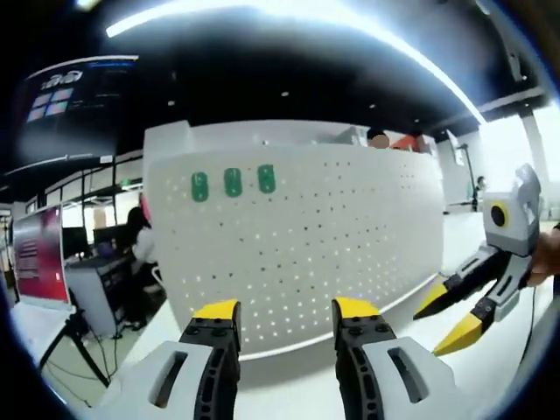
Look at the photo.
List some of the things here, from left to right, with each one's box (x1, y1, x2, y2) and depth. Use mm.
- white pegboard: [148, 145, 444, 357], 286 mm
- green plastic hook: [191, 172, 209, 202], 253 mm
- green plastic hook: [224, 168, 242, 198], 266 mm
- green plastic hook: [257, 164, 276, 193], 279 mm

